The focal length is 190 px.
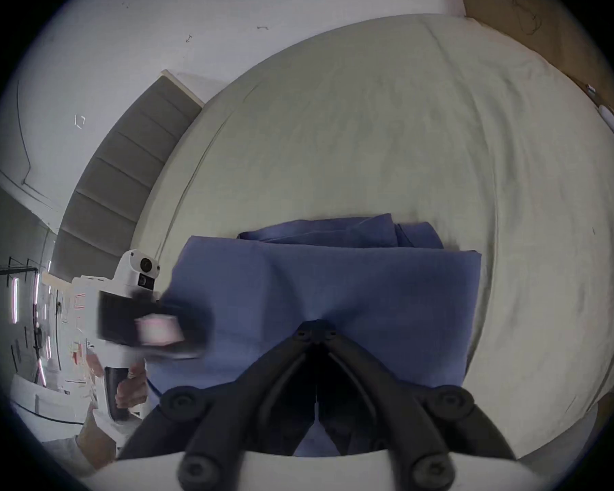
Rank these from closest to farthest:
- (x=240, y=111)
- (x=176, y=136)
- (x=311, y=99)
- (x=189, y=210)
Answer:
1. (x=311, y=99)
2. (x=189, y=210)
3. (x=240, y=111)
4. (x=176, y=136)

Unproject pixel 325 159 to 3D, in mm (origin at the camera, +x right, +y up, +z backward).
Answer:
(19, 87, -183)

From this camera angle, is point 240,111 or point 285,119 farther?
point 240,111

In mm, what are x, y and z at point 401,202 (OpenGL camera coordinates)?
(71, 32, -132)

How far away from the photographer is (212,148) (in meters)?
0.367

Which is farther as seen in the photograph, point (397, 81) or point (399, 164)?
point (397, 81)

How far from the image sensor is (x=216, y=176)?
0.295m

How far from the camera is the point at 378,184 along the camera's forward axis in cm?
14.5

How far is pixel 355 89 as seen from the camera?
206 millimetres

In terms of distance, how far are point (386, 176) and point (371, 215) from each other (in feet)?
0.123

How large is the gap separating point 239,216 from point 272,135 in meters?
0.133

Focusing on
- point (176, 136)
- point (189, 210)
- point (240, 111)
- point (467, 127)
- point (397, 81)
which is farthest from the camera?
point (176, 136)

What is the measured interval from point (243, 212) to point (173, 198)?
31.8 cm

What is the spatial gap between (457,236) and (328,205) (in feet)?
0.347

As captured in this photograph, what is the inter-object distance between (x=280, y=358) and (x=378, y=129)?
20.6 cm

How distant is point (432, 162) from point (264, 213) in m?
0.168

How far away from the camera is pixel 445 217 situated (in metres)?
0.111

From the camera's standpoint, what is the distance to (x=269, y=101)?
31.9 cm

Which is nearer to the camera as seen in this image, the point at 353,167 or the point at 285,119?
the point at 353,167

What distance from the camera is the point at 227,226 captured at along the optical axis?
226 millimetres

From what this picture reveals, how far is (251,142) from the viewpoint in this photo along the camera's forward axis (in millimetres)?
276

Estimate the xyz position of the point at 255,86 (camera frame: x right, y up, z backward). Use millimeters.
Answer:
(-156, 468, -432)

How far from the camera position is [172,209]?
368 millimetres
